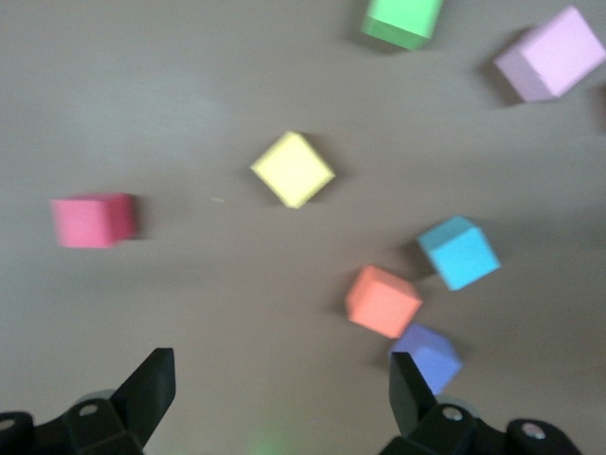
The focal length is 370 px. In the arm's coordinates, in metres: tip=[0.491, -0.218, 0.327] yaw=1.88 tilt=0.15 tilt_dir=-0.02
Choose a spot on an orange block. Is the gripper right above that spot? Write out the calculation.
Orange block: pixel (382, 300)
Going straight down, the gripper lands at: (310, 220)
Error right in the image ≈ 0.088 m
Error up in the image ≈ -0.090 m
Image right, in the arm's axes = (cos(yaw), sin(yaw)) = (cos(1.88), sin(1.88)) = (-0.304, 0.953)
Image up, in the arm's axes = (-sin(yaw), cos(yaw)) = (-0.953, -0.304)
Move = error right · image right + error up · image up = 0.088 · (-0.304, 0.953) + (-0.090) · (-0.953, -0.304) = (0.059, 0.111) m
Goal = tip + move = (0.491, -0.218) + (0.059, 0.111) = (0.550, -0.107) m
Length of the move = √(0.059² + 0.111²) = 0.126 m
Lined up (within 0.02 m)? 0.126 ≥ 0.02, so no
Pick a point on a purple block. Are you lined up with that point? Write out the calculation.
Purple block: pixel (427, 355)
Going straight down, the gripper lands at: (310, 220)
Error right in the image ≈ 0.148 m
Error up in the image ≈ -0.167 m
Image right, in the arm's axes = (cos(yaw), sin(yaw)) = (cos(1.88), sin(1.88)) = (-0.304, 0.953)
Image up, in the arm's axes = (-sin(yaw), cos(yaw)) = (-0.953, -0.304)
Move = error right · image right + error up · image up = 0.148 · (-0.304, 0.953) + (-0.167) · (-0.953, -0.304) = (0.114, 0.192) m
Goal = tip + move = (0.491, -0.218) + (0.114, 0.192) = (0.605, -0.026) m
Length of the move = √(0.114² + 0.192²) = 0.223 m
Lined up (within 0.02 m)? 0.223 ≥ 0.02, so no
